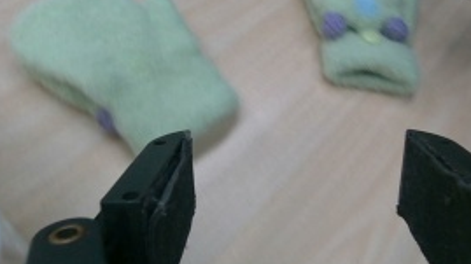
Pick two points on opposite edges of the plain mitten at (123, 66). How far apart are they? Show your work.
True size ≈ 7.7 cm
Opposite edges: (69, 104), (184, 24)
Size in the image = √((184 − 69)² + (104 − 24)²) = 140 px
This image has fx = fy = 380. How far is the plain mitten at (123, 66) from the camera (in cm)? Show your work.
Depth = focal length × true size / size in the image = 380 × 7.7 / 140 = 20.9 cm
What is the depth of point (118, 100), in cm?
18.9
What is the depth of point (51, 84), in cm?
19.2
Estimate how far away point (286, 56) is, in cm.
23.8
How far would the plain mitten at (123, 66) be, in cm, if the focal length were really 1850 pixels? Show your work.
Depth = focal length × true size / size in the image = 1850 × 7.7 / 140 = 101.8 cm
